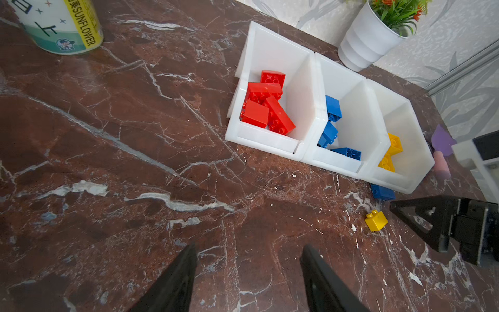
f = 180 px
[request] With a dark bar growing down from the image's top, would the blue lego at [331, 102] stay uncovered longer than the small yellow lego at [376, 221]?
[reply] no
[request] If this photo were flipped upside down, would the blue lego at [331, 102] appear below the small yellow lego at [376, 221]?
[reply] yes
